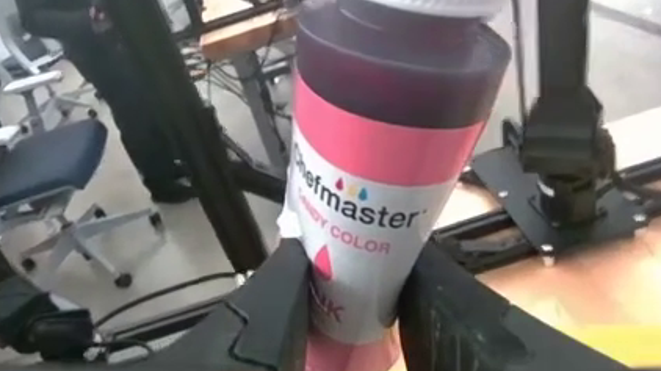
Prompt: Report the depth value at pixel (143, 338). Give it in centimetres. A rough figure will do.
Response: Roughly 63 centimetres from the viewpoint.

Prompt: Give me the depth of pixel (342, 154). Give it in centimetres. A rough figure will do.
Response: Around 7 centimetres.

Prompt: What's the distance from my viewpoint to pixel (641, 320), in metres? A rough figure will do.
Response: Approximately 0.50 metres.

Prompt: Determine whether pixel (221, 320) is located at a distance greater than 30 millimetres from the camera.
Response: yes

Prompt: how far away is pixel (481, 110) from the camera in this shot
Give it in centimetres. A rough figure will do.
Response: 7 centimetres.

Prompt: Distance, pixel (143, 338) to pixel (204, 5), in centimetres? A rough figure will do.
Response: Straight line: 166 centimetres.

